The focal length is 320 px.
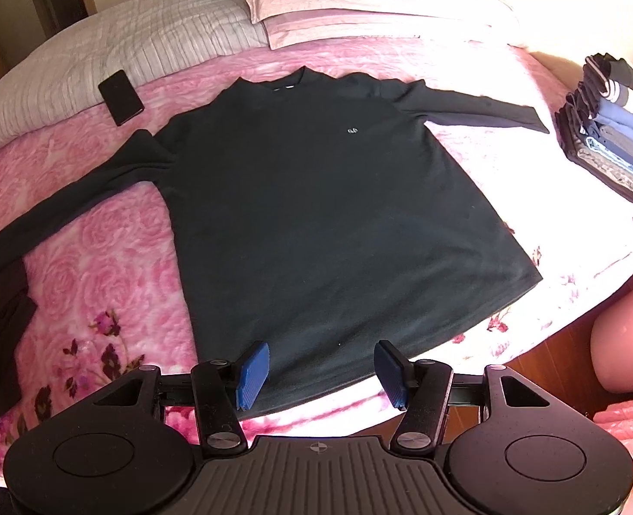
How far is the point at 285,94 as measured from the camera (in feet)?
2.036

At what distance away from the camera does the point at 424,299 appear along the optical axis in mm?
424

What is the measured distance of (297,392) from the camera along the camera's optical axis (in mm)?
364

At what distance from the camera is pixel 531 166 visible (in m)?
0.587

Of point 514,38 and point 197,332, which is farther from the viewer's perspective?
point 514,38

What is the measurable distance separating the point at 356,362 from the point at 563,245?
0.468 m

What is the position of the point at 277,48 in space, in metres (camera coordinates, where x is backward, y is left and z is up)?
(-0.725, 0.098, 0.550)

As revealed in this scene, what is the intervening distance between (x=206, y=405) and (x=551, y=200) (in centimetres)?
72.3

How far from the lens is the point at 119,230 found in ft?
1.518

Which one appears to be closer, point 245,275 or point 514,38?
point 245,275

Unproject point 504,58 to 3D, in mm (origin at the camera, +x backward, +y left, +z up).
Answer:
(-821, -640, 687)

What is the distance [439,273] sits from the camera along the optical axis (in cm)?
44.3

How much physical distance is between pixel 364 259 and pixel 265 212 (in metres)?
0.162

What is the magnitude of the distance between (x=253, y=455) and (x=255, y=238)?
16.47 inches

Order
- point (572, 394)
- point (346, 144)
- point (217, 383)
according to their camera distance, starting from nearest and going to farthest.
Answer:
point (217, 383)
point (346, 144)
point (572, 394)

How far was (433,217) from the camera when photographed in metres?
0.488

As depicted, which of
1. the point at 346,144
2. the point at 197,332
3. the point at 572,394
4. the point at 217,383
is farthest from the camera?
the point at 572,394

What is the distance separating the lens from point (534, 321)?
429 mm

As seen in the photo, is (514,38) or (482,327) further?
(514,38)

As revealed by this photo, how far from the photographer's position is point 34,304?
38.0 centimetres

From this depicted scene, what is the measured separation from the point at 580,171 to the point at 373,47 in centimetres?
64.1

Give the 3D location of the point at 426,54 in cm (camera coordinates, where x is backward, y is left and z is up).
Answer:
(-75.4, -31.3, 57.6)

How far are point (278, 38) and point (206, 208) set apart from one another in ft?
1.814
